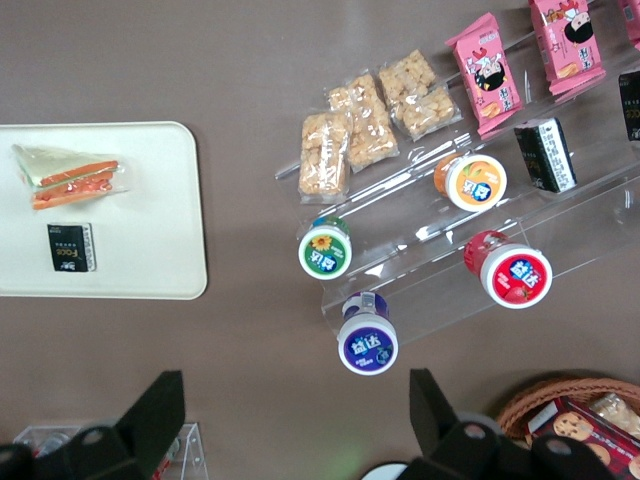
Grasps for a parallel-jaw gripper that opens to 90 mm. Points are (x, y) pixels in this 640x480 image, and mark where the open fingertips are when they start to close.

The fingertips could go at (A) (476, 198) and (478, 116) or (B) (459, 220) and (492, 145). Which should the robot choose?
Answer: B

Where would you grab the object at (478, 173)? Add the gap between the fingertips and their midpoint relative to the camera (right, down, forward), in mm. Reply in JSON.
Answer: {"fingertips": [[456, 216], [479, 144]], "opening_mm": 76, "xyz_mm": [149, -62, 399]}

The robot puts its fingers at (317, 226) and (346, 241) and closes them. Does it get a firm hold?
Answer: No

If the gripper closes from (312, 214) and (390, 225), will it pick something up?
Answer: No

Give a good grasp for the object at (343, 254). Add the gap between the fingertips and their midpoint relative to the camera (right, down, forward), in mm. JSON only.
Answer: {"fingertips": [[292, 236], [360, 257]], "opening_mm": 77, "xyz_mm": [2, 7, 426]}

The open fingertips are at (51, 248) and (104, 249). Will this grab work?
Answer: Yes

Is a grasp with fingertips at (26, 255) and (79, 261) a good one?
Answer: No

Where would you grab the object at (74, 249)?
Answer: [[54, 217], [101, 247]]

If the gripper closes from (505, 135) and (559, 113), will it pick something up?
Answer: Yes

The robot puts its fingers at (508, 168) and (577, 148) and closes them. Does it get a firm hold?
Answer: Yes

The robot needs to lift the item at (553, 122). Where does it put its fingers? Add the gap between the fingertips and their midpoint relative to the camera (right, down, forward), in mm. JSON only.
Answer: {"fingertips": [[515, 162], [568, 148]], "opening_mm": 56, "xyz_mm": [235, -92, 413]}

